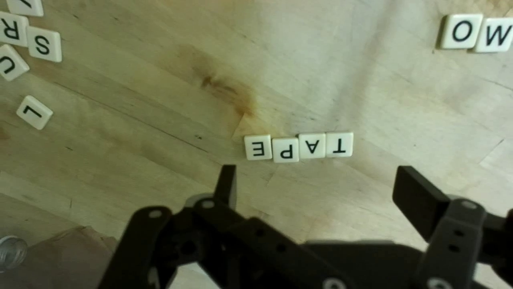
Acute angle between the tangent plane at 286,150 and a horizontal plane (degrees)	1
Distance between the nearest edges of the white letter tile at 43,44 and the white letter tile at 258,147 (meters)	0.130
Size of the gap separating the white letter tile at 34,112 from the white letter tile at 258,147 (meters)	0.138
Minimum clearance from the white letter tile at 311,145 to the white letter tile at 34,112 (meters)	0.176
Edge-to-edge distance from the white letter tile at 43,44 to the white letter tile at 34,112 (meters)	0.030
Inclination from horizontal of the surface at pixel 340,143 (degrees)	4
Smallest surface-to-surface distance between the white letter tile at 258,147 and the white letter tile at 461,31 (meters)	0.118
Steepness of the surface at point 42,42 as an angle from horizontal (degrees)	2
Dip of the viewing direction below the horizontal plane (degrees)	64
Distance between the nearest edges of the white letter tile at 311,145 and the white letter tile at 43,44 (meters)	0.165
